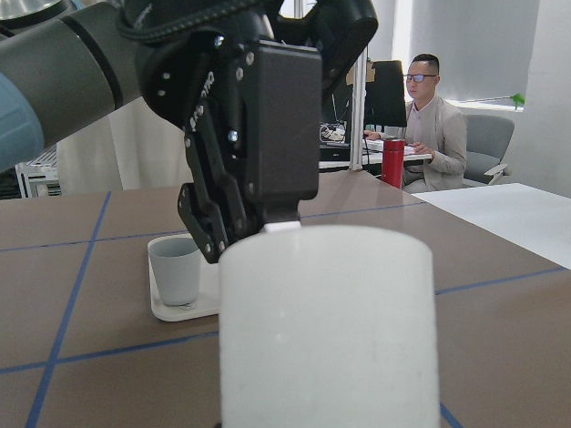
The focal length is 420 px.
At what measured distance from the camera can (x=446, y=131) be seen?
235.7 cm

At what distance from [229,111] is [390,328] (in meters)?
0.12

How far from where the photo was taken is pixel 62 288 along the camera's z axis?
2.240 ft

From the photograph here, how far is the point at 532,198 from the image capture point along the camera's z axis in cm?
145.5

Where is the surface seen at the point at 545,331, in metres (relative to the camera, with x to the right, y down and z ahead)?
(0.342, 0.154, 0.550)

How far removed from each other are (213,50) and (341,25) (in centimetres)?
6.8

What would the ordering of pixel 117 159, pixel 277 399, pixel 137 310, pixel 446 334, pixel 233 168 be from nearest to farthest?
pixel 277 399
pixel 233 168
pixel 446 334
pixel 137 310
pixel 117 159

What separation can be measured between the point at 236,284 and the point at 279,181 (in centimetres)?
5.7

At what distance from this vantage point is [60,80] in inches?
10.33

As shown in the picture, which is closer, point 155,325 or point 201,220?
point 201,220

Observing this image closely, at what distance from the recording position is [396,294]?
10.9 centimetres

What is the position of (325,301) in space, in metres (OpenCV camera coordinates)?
(0.010, 0.022, 0.106)

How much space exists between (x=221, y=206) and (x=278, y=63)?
84mm

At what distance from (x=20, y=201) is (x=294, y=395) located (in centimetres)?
127.2

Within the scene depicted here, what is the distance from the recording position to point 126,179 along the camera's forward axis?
5.792 feet

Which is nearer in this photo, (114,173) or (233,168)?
(233,168)

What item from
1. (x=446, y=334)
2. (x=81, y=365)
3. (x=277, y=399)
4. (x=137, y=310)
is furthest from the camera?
(x=137, y=310)

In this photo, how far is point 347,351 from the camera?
104 millimetres

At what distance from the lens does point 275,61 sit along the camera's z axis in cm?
15.8

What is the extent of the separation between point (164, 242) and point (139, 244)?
0.24 metres

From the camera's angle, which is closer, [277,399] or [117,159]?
[277,399]

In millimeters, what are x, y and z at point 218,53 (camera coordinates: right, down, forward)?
(-32, -77, 201)

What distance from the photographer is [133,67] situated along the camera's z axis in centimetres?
28.7
